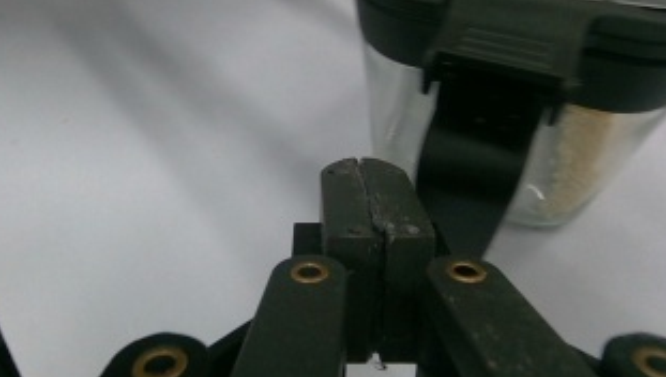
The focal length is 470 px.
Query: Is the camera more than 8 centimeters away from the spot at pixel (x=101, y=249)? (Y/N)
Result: Y
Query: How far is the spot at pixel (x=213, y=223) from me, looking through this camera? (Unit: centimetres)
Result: 16.7 centimeters
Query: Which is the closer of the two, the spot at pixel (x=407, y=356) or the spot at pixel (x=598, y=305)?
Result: the spot at pixel (x=407, y=356)
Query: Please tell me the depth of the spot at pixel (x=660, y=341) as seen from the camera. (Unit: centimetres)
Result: 5.8 centimeters
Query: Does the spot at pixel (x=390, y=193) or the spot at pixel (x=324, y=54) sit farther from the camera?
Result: the spot at pixel (x=324, y=54)
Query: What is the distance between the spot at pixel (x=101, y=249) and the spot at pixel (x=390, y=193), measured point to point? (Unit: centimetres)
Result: 12.7 centimeters
